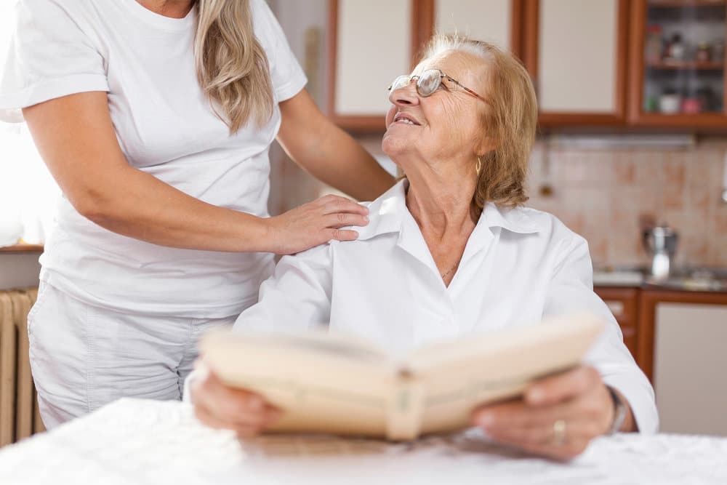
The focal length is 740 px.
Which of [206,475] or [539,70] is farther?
[539,70]

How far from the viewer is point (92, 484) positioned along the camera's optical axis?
70 centimetres

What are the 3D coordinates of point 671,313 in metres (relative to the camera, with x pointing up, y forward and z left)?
(-0.29, 3.01, -1.26)

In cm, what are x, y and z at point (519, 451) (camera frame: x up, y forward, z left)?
(-23, 80, -17)

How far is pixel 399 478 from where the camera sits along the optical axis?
0.71 metres

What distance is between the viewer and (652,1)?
3.31 metres

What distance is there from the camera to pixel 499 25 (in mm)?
3355

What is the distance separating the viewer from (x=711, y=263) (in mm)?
3607

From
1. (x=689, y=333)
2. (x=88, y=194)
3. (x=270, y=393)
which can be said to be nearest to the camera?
(x=270, y=393)

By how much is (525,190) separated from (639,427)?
2.17ft

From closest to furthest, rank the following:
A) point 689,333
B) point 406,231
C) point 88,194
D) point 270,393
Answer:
point 270,393 → point 88,194 → point 406,231 → point 689,333

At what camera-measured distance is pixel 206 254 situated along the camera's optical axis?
1407mm

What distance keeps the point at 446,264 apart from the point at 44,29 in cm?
83

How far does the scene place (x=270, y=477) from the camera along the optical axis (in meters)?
0.70

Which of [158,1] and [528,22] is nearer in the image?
[158,1]

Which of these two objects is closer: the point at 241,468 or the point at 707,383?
the point at 241,468

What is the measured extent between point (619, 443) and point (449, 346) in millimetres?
363

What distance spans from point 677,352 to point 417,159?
207 cm

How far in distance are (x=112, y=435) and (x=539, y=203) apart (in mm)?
3128

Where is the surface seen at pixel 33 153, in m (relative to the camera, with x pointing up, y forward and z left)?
(0.25, 2.12, 0.95)

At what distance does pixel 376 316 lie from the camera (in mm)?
1358

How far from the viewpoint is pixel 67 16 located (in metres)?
1.24

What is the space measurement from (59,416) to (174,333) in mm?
277
